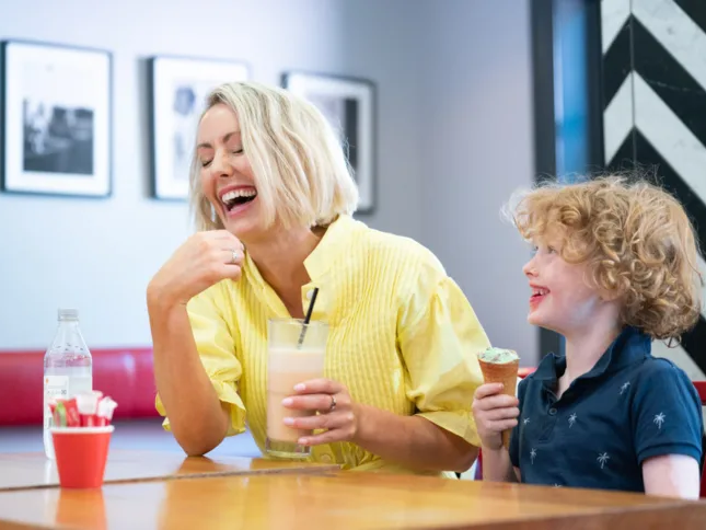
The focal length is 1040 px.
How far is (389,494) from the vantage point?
1.12 m

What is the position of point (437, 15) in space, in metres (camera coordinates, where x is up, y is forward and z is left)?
(1.09, 4.57, -0.37)

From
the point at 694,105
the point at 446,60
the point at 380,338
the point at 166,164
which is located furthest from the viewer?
the point at 446,60

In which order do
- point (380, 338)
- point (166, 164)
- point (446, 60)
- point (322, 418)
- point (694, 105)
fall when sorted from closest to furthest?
point (322, 418), point (380, 338), point (694, 105), point (166, 164), point (446, 60)

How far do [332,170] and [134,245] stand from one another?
6.22 ft

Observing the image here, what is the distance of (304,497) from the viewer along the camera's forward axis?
1117 millimetres

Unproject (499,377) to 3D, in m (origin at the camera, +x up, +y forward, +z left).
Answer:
(-0.17, 1.59, -0.23)

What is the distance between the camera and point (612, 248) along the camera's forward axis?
1.65 metres

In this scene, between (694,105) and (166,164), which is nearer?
(694,105)

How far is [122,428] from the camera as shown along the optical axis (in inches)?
138

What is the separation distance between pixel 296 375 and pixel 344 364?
0.32 metres

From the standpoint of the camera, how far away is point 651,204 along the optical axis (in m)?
1.70

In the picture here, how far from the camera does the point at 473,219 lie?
174 inches

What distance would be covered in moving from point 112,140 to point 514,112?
160 centimetres

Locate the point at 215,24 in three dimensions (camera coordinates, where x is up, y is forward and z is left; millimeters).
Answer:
(926, 4003, 532)

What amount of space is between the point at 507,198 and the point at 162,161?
1.41 m

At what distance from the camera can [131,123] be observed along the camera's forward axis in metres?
3.79

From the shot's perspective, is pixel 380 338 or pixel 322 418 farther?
pixel 380 338

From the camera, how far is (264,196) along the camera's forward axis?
1.90m

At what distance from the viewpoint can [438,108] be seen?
4552mm

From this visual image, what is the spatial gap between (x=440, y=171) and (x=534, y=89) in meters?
0.62

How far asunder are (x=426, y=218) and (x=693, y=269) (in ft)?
9.49

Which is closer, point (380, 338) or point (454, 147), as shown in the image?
point (380, 338)
